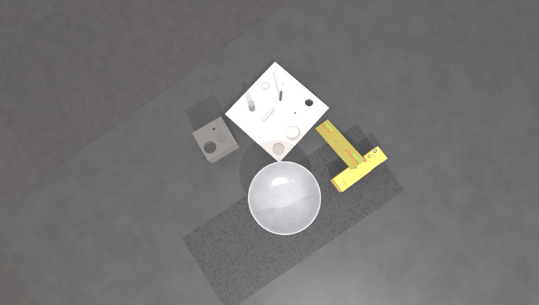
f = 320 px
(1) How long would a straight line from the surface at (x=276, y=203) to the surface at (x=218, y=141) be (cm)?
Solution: 20.6
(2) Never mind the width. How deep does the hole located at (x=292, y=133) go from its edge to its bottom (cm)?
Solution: 0.8
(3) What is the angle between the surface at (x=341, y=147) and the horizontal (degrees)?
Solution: 16
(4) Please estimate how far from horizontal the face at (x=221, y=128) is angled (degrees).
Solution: 0
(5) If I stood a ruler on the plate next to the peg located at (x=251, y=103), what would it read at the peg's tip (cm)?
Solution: 4.4
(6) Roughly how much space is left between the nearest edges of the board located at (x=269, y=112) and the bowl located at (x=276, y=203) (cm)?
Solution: 2.5
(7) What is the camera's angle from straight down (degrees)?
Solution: 9
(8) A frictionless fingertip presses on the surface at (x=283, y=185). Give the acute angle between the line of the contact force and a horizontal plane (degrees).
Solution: 86
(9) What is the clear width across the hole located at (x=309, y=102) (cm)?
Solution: 2.1
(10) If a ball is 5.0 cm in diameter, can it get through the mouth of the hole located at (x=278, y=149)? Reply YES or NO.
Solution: NO
